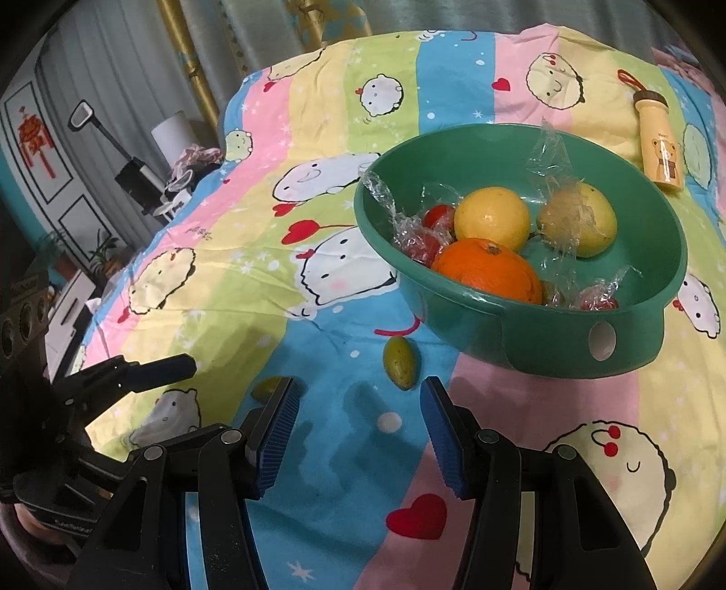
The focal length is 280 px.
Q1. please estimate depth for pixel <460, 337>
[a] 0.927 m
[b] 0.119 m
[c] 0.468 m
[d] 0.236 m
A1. [b]

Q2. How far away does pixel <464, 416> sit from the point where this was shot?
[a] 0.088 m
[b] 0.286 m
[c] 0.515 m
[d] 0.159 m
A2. [a]

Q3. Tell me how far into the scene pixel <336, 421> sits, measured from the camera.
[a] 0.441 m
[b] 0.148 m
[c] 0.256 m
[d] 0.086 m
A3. [b]

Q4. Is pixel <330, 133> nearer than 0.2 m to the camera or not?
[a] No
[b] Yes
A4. [a]

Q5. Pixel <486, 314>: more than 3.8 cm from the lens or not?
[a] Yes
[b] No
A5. [a]

